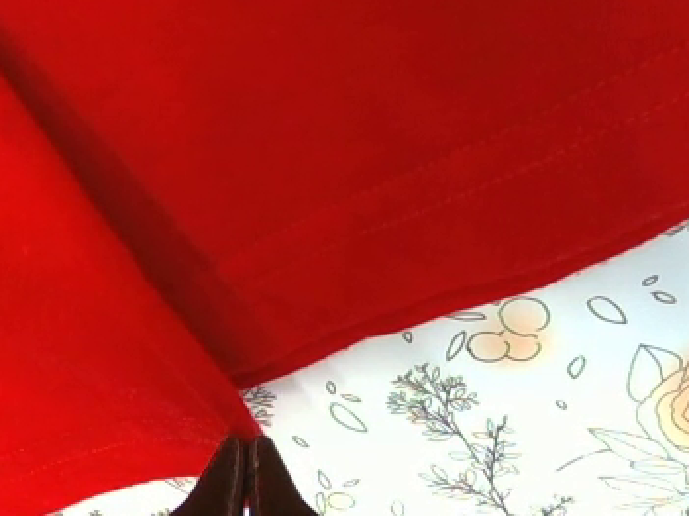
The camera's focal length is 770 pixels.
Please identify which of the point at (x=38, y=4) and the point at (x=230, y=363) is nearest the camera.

the point at (x=38, y=4)

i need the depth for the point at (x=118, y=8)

11.2 cm

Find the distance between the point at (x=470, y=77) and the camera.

11.8 cm

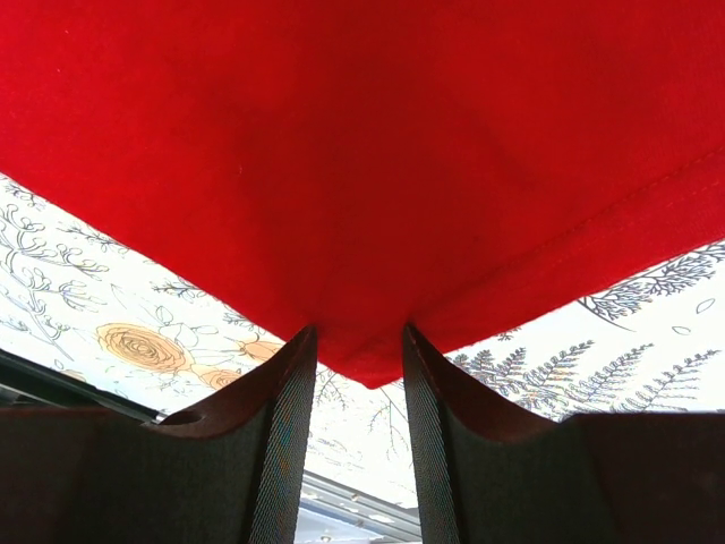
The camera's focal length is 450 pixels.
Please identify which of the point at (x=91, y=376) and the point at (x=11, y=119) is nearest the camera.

the point at (x=11, y=119)

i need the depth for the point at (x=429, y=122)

9.2 cm

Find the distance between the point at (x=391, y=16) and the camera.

7.7 cm

